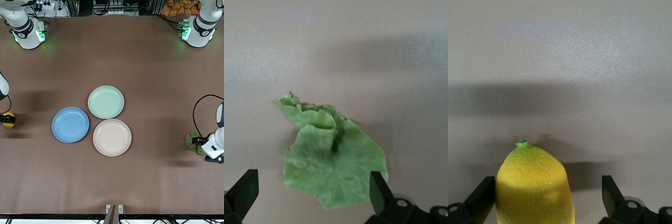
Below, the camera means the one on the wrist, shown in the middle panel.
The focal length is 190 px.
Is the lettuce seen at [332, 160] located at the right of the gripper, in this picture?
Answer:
yes
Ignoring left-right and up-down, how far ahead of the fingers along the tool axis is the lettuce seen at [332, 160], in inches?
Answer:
1.7 inches
